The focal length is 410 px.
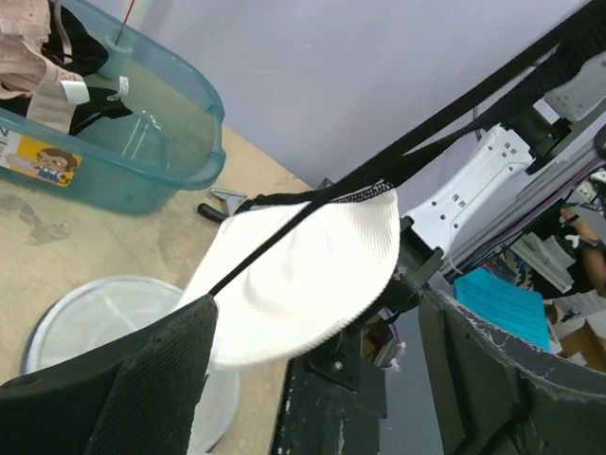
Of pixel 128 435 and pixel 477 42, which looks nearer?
pixel 128 435

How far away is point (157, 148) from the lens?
20.48 inches

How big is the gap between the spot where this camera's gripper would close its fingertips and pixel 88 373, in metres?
0.081

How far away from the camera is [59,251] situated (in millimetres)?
358

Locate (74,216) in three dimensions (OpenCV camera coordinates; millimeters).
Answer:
(-205, -10, 389)

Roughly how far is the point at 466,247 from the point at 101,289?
2.058ft

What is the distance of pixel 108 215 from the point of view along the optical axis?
0.411 meters

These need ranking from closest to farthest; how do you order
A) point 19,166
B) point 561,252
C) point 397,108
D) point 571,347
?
point 19,166, point 397,108, point 561,252, point 571,347

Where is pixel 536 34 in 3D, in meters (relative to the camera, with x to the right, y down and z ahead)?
(0.334, -0.276, 0.548)

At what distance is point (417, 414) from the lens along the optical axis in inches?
18.52

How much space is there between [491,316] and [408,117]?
0.419 m

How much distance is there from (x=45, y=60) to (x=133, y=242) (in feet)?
0.542

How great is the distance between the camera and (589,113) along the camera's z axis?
0.428 meters

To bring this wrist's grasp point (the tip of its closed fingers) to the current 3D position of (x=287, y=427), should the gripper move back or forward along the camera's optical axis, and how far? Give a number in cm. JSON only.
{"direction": "forward", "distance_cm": 21.7}

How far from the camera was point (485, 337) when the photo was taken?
0.098 metres

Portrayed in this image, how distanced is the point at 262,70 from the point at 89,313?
452 mm

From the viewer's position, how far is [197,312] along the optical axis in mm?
134

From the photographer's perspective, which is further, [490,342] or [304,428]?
[304,428]

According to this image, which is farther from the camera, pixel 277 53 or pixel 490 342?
pixel 277 53

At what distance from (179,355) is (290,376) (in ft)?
1.015

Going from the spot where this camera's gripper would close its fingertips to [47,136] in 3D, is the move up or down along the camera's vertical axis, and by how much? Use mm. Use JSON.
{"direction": "up", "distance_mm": 93}

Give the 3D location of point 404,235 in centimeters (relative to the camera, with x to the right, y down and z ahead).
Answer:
(10.9, 0.9, 42.5)

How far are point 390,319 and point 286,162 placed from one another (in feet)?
1.192

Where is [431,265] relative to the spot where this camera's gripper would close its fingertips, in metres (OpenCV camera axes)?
(0.125, 0.013, 0.262)

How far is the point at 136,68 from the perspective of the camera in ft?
1.691

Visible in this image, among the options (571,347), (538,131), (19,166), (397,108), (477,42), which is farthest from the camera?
(571,347)

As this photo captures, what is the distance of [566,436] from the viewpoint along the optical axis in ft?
0.194
